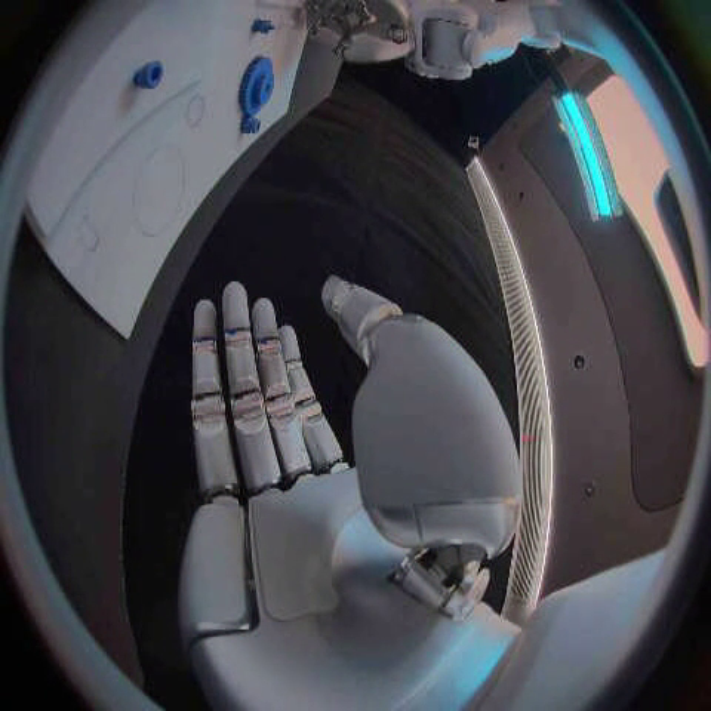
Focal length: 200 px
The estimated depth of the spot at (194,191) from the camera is 0.143m.
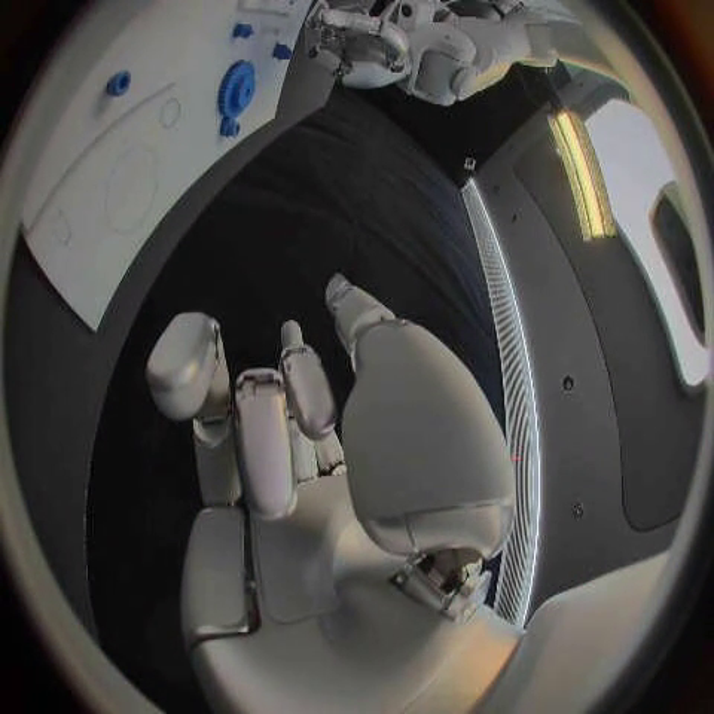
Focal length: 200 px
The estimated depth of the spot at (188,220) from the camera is 0.193m.
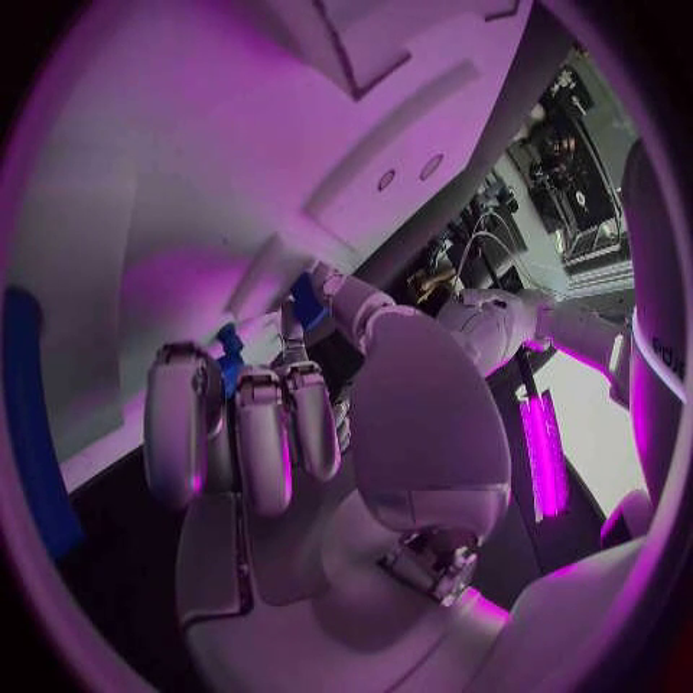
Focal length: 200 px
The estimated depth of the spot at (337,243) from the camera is 0.139m.
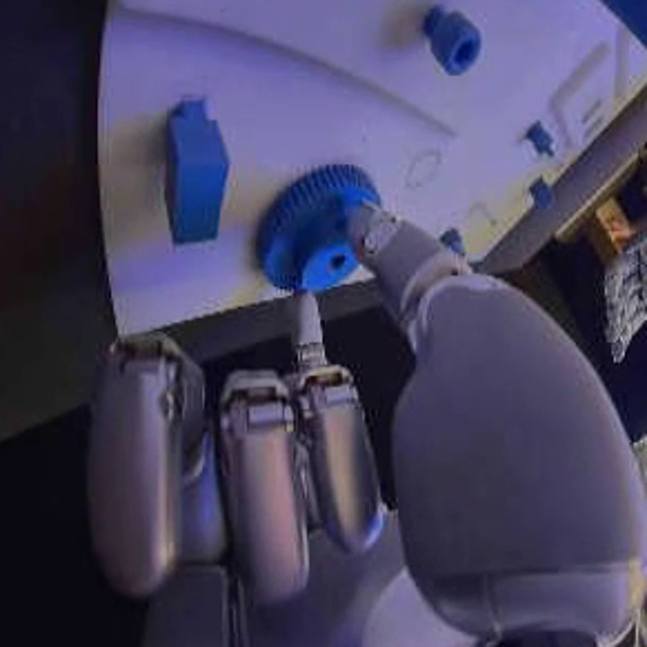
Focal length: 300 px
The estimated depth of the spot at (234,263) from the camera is 0.136m.
